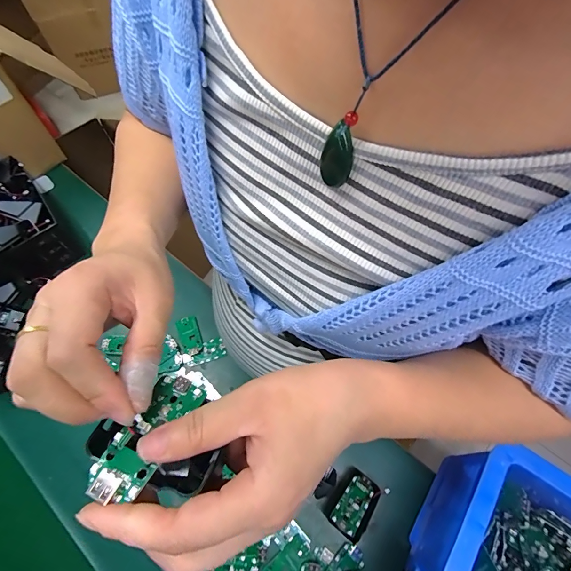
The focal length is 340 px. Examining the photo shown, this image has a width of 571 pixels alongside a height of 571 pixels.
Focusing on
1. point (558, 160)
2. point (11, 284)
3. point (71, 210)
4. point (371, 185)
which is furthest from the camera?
point (71, 210)

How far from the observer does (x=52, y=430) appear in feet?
1.578

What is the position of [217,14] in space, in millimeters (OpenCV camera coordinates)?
(-33, -132, 166)

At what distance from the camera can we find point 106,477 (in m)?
0.154

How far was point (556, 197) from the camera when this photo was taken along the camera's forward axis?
0.428ft

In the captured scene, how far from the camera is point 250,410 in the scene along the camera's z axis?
0.512 ft

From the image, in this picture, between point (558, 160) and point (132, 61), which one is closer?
point (558, 160)

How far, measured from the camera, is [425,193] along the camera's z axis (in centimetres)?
15.1

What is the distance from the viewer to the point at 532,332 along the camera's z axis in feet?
0.554

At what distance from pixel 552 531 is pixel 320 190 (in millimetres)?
446

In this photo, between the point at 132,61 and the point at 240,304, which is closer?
the point at 132,61

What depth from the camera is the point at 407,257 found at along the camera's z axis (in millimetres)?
173

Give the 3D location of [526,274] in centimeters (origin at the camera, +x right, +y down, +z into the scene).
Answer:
(10.0, -0.5, 14.1)

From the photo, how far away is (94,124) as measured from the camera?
3.423ft

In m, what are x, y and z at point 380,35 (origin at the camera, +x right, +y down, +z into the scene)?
(0.036, -0.094, 0.128)

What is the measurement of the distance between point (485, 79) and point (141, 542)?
0.217 meters

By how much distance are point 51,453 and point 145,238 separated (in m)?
0.423

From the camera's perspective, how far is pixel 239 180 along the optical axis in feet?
0.690

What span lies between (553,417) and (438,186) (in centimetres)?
18.6

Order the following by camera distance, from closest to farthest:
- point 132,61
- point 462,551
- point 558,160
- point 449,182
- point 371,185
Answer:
1. point 558,160
2. point 449,182
3. point 371,185
4. point 132,61
5. point 462,551

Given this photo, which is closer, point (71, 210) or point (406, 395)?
point (406, 395)

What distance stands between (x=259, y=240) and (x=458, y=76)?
13.8 centimetres
